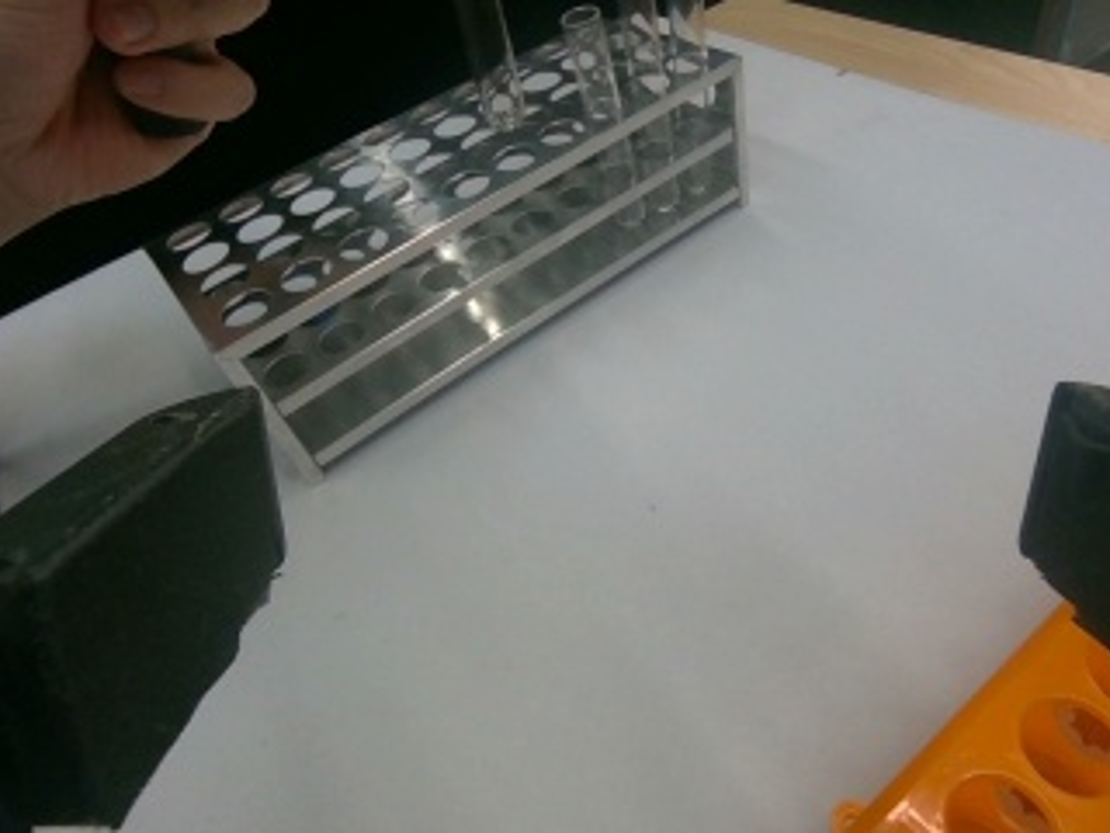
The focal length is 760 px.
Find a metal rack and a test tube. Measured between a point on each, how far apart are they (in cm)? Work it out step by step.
Metal rack: at (393, 258), depth ≈ 27.0 cm
Test tube: at (487, 43), depth ≈ 31.3 cm
Offset across the image ≈ 10.2 cm
Depth offset = 31.3 − 27.0 = 4.3 cm
Total distance = √(offset across the image² + depth offset²) = √(10.2² + 4.3²) = 11.1 cm
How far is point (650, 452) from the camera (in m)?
0.278
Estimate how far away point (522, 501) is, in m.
0.274
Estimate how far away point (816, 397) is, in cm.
28.1
